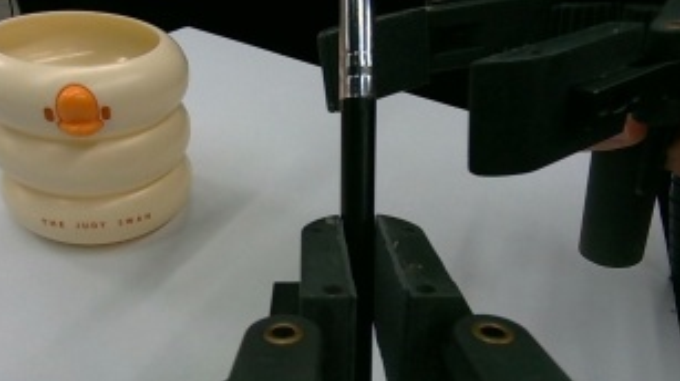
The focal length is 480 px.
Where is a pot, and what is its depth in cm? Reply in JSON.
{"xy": [76, 125], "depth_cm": 20.7}
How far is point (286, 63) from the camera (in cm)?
51.2
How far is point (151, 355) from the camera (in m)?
0.215
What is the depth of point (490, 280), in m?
0.287
